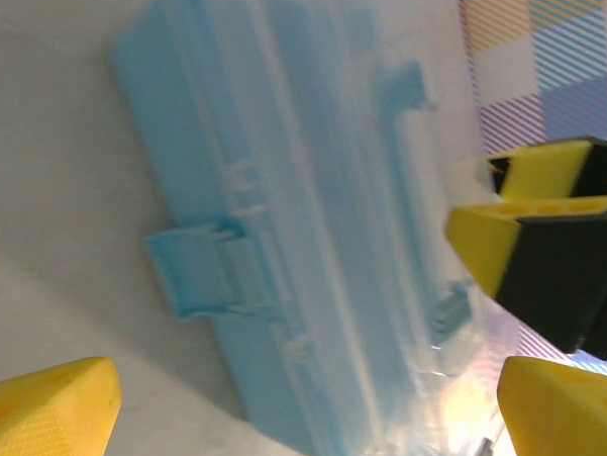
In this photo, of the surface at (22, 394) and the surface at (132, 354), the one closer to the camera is the surface at (22, 394).
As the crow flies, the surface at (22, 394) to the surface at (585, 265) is 16 cm.
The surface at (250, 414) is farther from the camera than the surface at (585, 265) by 10 cm.
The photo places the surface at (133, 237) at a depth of 20 cm.
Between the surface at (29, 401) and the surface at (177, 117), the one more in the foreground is the surface at (29, 401).
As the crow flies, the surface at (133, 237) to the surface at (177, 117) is 7 cm.
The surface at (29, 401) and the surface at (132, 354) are 14 cm apart.
